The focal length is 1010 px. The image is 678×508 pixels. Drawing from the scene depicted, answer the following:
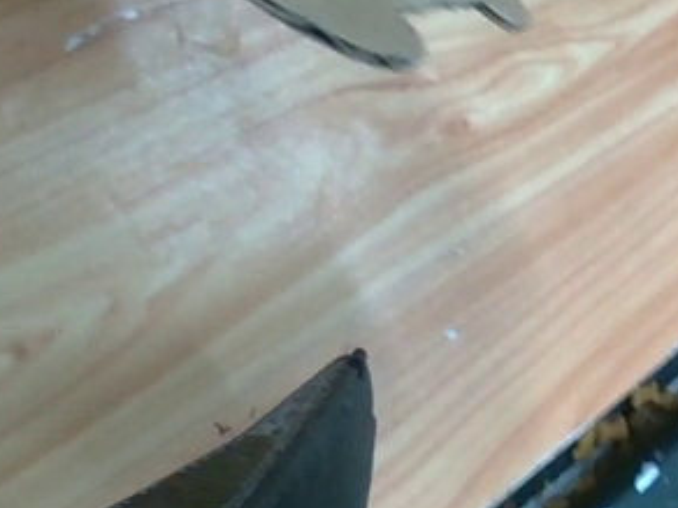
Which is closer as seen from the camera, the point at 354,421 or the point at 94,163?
the point at 354,421

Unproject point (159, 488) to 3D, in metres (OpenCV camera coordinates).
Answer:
(-0.016, 0.022, 0.100)

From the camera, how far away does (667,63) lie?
0.714ft

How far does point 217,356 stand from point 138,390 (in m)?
0.014

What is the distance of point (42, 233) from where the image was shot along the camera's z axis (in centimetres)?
16.9

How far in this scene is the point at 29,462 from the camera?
0.562 ft

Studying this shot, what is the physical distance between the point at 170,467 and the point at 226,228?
4.2cm

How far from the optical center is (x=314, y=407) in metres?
0.122

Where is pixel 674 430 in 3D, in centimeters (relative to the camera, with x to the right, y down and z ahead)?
(8.1, 4.3, 23.4)

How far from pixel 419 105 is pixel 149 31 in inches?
2.00

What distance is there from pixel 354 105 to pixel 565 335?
69 mm

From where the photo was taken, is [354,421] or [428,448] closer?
[354,421]

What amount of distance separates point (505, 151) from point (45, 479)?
10.3cm

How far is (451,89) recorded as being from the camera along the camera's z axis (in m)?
0.196

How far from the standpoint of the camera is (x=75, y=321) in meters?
0.172

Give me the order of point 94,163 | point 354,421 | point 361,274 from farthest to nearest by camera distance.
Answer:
point 361,274 → point 94,163 → point 354,421

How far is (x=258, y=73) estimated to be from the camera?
0.180 metres

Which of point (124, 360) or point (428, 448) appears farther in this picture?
point (428, 448)

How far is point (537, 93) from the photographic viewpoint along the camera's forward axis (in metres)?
0.204

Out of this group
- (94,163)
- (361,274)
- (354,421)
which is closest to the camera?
(354,421)

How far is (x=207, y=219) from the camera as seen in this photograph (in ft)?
0.587

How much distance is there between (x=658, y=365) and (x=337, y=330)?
0.082 m

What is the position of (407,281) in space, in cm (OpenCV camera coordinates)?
(1.4, 0.5, 19.6)
